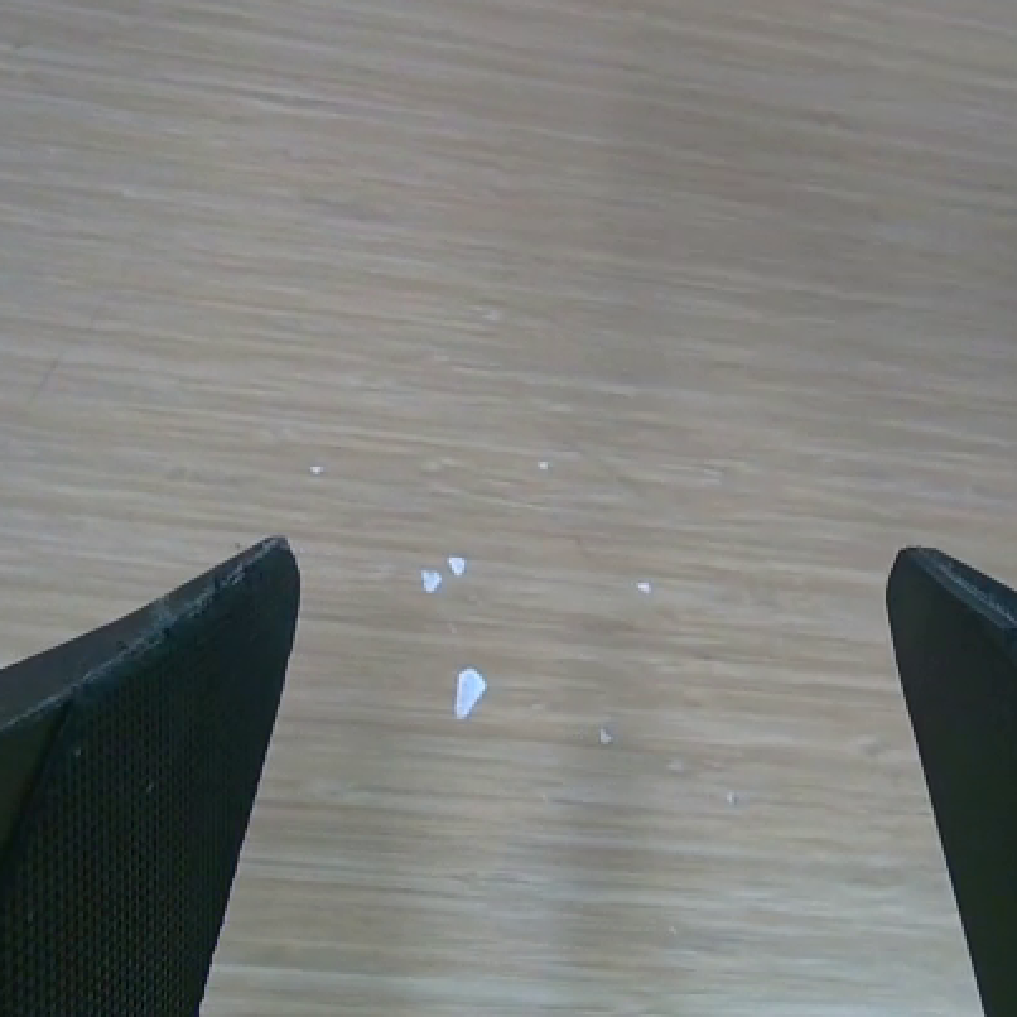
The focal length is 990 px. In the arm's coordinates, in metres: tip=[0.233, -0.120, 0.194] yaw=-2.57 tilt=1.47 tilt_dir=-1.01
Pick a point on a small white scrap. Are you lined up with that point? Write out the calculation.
Small white scrap: at (468, 685)
Where the gripper would land if lowered straight down: (507, 849)
Error right in the picture ≈ -0.017 m
Error up in the picture ≈ 0.050 m
Picture right, in the arm's axes = (cos(yaw), sin(yaw)) = (cos(-2.57), sin(-2.57)) = (-0.841, -0.541)
Picture up, in the arm's axes = (-sin(yaw), cos(yaw)) = (0.541, -0.841)
Move = error right × picture right + error up × picture up = -0.017 × (-0.841, -0.541) + 0.050 × (0.541, -0.841) = (0.041, -0.033) m
Target = tip + move = (0.233, -0.120) + (0.041, -0.033) = (0.274, -0.153) m
Distance to move = √(0.041² + (-0.033)²) = 0.053 m
Lined up (within 0.02 m)? 0.053 ≥ 0.02, so no
